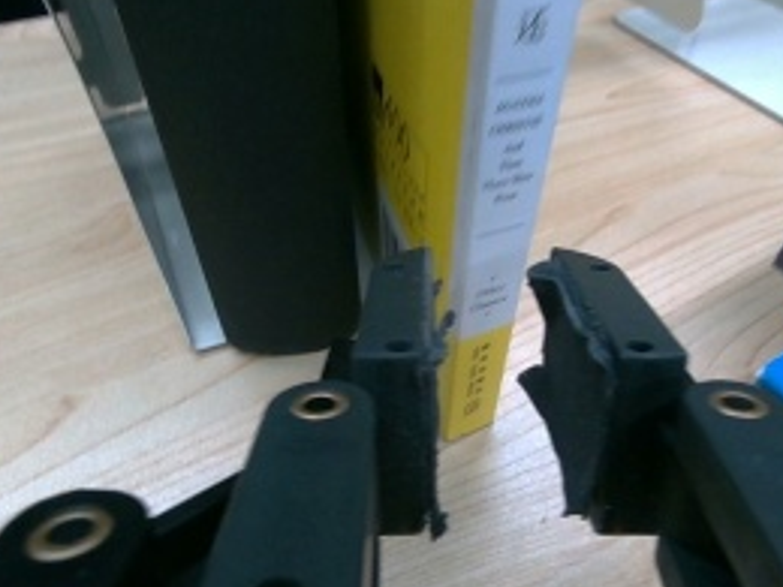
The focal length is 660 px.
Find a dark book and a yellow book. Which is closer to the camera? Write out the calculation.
Dark book: at (239, 142), depth ≈ 12.8 cm
Yellow book: at (450, 188), depth ≈ 10.7 cm
Comparison: 10.7 < 12.8
Answer: yellow book
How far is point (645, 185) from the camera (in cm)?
23.3
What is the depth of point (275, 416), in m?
0.072
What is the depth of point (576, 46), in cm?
30.3
